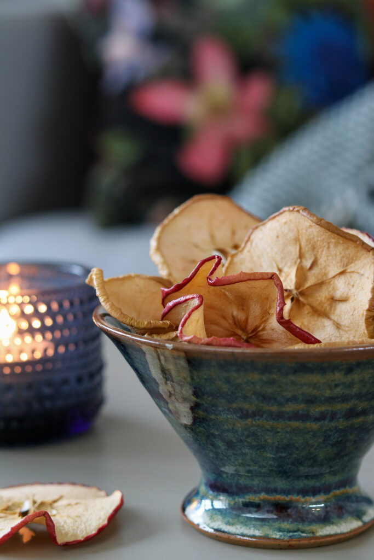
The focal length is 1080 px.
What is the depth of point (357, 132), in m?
0.716
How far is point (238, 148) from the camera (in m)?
0.768
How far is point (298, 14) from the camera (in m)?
0.773
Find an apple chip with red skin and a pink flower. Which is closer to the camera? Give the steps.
Apple chip with red skin: at (231, 309), depth: about 39.5 cm
Pink flower: at (209, 109), depth: about 77.0 cm
Compare the depths: 39.5 < 77.0
Answer: apple chip with red skin
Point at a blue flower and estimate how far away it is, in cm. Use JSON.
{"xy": [322, 57], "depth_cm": 76.5}
